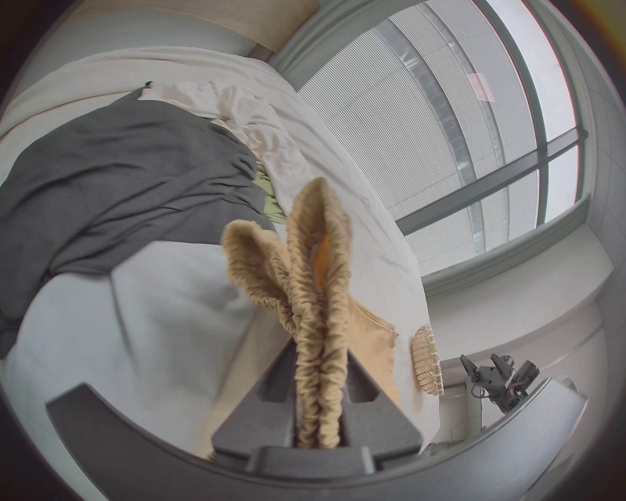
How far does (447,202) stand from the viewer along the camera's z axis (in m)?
1.15

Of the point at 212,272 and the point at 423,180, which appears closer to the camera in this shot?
the point at 212,272

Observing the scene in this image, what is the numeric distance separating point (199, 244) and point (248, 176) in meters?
0.11

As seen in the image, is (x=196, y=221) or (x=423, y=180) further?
(x=423, y=180)

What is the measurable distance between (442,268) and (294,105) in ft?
6.43

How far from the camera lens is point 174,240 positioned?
0.375 feet

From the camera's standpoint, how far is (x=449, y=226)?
1.28 m

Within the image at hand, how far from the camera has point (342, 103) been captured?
2.812 ft

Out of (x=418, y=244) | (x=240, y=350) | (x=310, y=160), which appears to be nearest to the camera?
(x=240, y=350)

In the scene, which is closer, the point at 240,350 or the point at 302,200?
the point at 302,200

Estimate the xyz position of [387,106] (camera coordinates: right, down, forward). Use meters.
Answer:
(0.478, -0.923, 0.819)

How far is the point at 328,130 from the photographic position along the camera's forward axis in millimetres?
840

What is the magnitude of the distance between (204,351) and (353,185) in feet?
2.30

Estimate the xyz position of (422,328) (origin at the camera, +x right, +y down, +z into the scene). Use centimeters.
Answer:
(40.0, 28.4, 51.3)

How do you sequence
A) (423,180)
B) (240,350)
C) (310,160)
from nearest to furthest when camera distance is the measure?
(240,350) < (310,160) < (423,180)

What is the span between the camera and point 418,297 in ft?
2.99

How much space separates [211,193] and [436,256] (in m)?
2.07

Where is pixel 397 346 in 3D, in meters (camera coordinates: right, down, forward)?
(0.248, 0.278, 0.420)

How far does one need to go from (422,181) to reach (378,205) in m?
0.61

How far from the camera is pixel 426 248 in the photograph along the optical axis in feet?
4.93

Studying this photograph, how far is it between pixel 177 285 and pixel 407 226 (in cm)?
157.5

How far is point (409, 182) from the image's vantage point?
119.0cm

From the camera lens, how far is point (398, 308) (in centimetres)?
53.2
